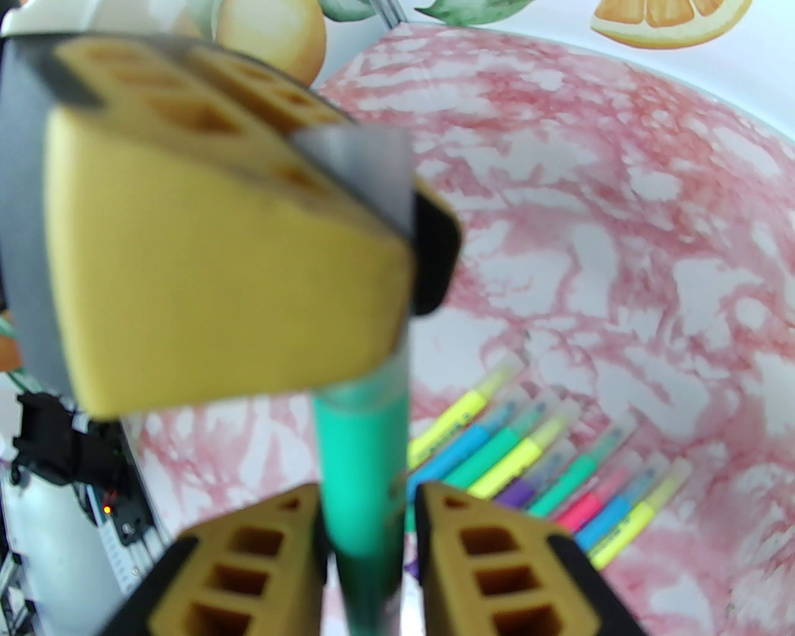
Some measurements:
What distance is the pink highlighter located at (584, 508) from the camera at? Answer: 189mm
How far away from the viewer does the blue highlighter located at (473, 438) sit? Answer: 242mm
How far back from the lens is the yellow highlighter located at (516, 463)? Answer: 222mm
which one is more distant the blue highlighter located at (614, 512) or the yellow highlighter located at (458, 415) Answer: The yellow highlighter
